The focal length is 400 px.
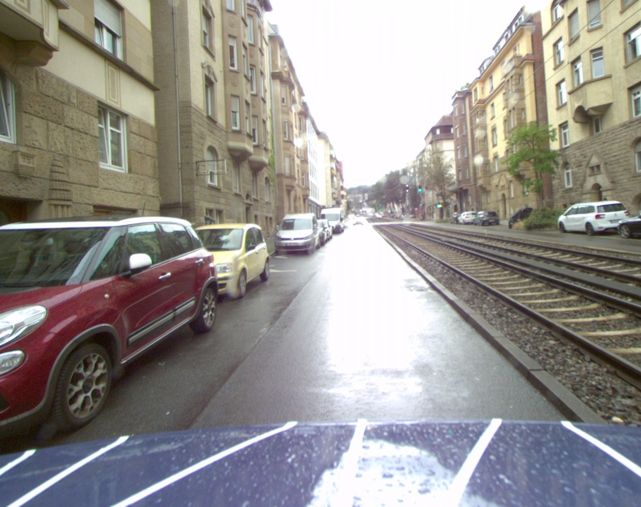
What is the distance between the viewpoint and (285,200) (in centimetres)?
3604

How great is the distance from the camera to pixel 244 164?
930 inches

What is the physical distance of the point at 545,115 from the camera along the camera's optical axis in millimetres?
33683

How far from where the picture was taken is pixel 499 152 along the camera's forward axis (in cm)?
4303

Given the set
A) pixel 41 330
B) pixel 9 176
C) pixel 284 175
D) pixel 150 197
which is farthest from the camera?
pixel 284 175

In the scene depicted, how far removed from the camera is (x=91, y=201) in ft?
35.3

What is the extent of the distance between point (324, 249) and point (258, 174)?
29.5ft

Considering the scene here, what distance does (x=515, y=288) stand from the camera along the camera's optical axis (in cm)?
852

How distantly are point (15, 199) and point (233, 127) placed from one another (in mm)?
13937

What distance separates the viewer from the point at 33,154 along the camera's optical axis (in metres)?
8.92

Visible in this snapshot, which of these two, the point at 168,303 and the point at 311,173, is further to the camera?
the point at 311,173

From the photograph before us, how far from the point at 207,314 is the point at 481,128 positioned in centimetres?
4897

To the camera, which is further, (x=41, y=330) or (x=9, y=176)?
(x=9, y=176)

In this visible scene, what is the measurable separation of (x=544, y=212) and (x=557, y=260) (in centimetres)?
1542

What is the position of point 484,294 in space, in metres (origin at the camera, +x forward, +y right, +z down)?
(7.51, 3.23, 0.78)

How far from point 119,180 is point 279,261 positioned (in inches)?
249

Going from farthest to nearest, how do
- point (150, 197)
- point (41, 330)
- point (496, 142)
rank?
point (496, 142) → point (150, 197) → point (41, 330)

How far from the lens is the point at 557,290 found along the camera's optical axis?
25.5ft

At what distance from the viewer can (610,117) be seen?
2292cm

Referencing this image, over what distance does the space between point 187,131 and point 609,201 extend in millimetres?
22666

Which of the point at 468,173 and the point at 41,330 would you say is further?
the point at 468,173

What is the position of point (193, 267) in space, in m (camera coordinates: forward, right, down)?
(5.67, -1.68, 0.17)

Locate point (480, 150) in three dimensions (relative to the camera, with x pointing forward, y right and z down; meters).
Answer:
(47.24, 20.32, -12.98)
